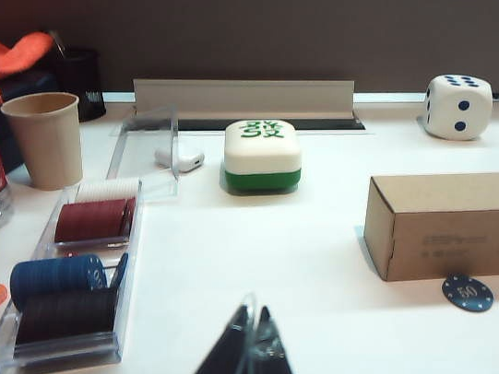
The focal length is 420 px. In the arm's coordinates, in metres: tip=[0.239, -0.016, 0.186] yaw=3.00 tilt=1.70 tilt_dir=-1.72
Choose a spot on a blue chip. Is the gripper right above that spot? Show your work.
Blue chip: pixel (464, 290)
Where the gripper would land: below the picture
Gap right in the picture ≈ 0.146 m
Gap up in the picture ≈ 0.202 m
Picture right, in the arm's axes = (cos(yaw), sin(yaw)) = (cos(3.00), sin(3.00)) = (-0.990, 0.141)
Picture up, in the arm's axes = (-sin(yaw), cos(yaw)) = (-0.141, -0.990)
Move = gap right × picture right + gap up × picture up = 0.146 × (-0.990, 0.141) + 0.202 × (-0.141, -0.990) = (-0.173, -0.179) m
Goal = tip + move = (0.239, -0.016) + (-0.173, -0.179) = (0.066, -0.195) m
Distance to move = √((-0.173)² + (-0.179)²) = 0.249 m
Lined up (within 0.02 m)? 0.249 ≥ 0.02, so no
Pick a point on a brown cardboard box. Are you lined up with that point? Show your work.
Brown cardboard box: pixel (435, 226)
Where the gripper would land: below the picture
Gap right in the picture ≈ 0.120 m
Gap up in the picture ≈ 0.213 m
Picture right, in the arm's axes = (cos(yaw), sin(yaw)) = (cos(3.00), sin(3.00)) = (-0.990, 0.141)
Picture up, in the arm's axes = (-sin(yaw), cos(yaw)) = (-0.141, -0.990)
Move = gap right × picture right + gap up × picture up = 0.120 × (-0.990, 0.141) + 0.213 × (-0.141, -0.990) = (-0.149, -0.194) m
Goal = tip + move = (0.239, -0.016) + (-0.149, -0.194) = (0.090, -0.210) m
Distance to move = √((-0.149)² + (-0.194)²) = 0.245 m
Lined up (within 0.02 m)? 0.245 ≥ 0.02, so no
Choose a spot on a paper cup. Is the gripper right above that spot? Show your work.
Paper cup: pixel (41, 118)
Where the gripper would land: below the picture
Gap right in the picture ≈ -0.247 m
Gap up in the picture ≈ 0.337 m
Picture right, in the arm's axes = (cos(yaw), sin(yaw)) = (cos(3.00), sin(3.00)) = (-0.990, 0.141)
Picture up, in the arm's axes = (-sin(yaw), cos(yaw)) = (-0.141, -0.990)
Move = gap right × picture right + gap up × picture up = -0.247 × (-0.990, 0.141) + 0.337 × (-0.141, -0.990) = (0.197, -0.368) m
Goal = tip + move = (0.239, -0.016) + (0.197, -0.368) = (0.436, -0.384) m
Distance to move = √(0.197² + (-0.368)²) = 0.417 m
Lined up (within 0.02 m)? 0.417 ≥ 0.02, so no
